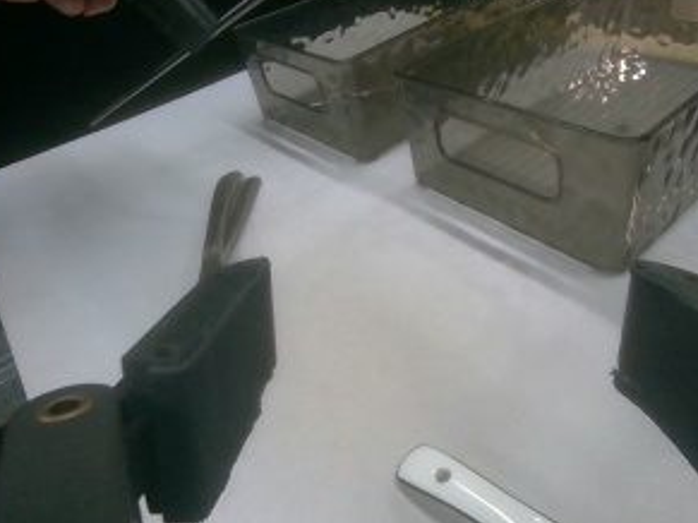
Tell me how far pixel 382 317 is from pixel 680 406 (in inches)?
7.34

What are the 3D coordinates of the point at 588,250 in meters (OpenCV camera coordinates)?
(0.119, -0.005, 0.249)

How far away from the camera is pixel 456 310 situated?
10.02 inches

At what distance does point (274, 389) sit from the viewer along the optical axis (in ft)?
0.798

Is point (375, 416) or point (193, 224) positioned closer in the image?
point (375, 416)

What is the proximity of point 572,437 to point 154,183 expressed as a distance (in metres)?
0.351

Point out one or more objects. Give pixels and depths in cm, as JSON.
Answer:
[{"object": "spoon handle", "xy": [468, 502], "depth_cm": 17.5}]

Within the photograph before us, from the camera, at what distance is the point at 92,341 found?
296 mm

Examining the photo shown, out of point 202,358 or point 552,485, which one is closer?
point 202,358

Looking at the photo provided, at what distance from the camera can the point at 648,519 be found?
6.54 inches

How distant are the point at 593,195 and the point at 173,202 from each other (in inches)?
11.42

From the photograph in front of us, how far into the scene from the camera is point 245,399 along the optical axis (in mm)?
84

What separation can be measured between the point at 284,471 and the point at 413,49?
279 millimetres

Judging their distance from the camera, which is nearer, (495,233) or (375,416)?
(375,416)

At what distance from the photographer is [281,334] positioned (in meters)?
0.268

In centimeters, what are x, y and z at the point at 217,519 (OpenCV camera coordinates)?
(-4.9, 9.7, 20.3)

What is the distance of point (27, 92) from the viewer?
0.870m

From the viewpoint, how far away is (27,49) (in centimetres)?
82.7
